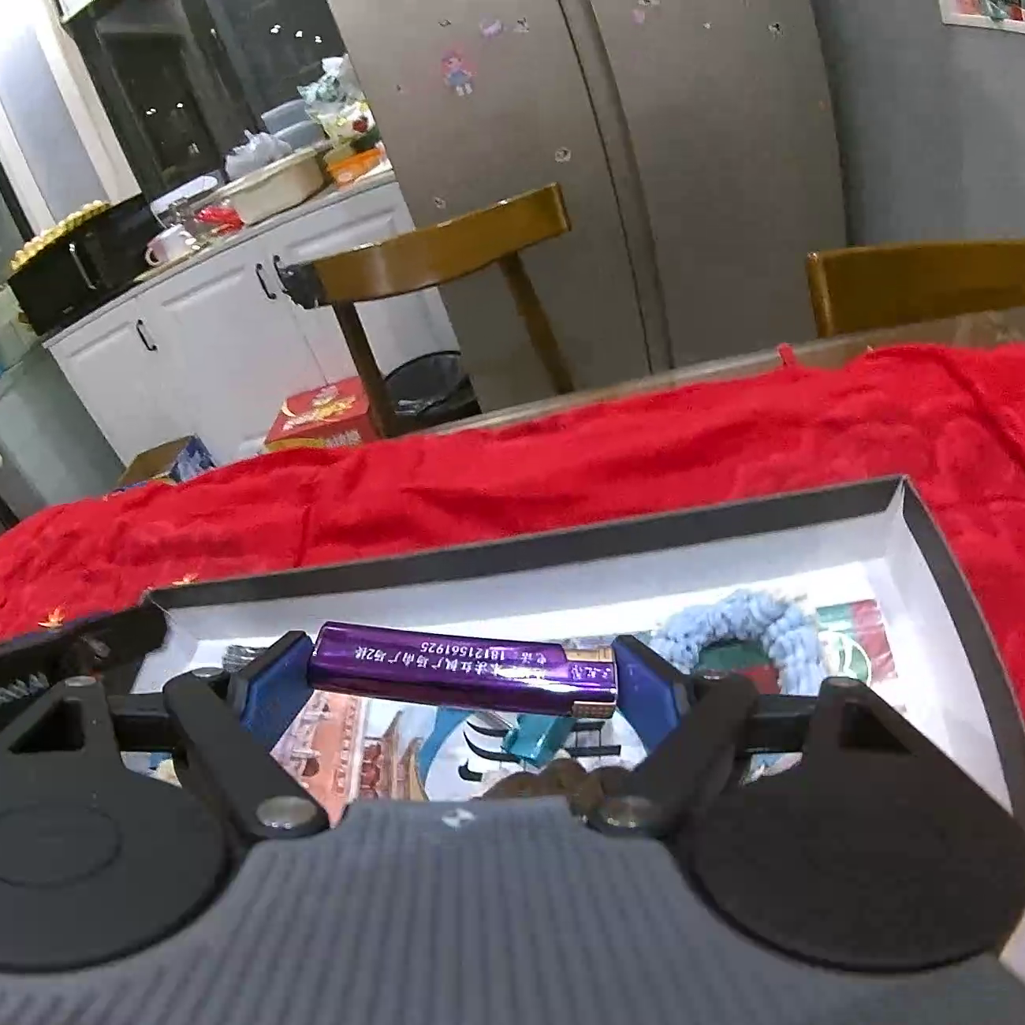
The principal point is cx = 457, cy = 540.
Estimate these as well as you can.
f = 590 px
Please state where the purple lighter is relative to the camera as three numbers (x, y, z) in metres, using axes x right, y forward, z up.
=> [0.018, 0.127, -0.040]
